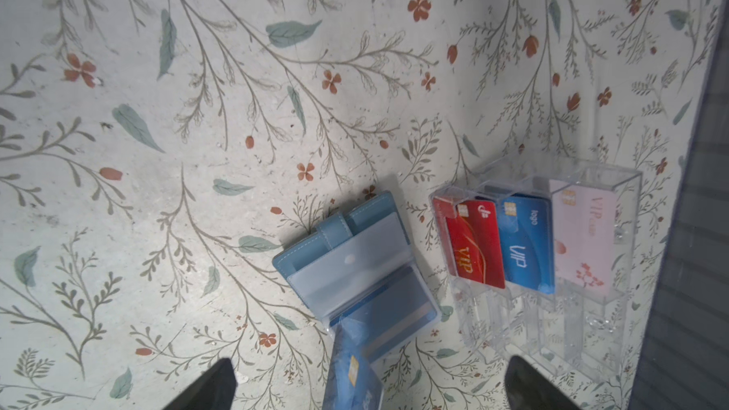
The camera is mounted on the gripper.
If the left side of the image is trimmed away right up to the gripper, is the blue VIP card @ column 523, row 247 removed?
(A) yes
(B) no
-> B
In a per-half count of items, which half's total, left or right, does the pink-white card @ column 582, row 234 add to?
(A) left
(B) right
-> B
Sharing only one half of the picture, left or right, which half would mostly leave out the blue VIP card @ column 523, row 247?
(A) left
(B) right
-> A
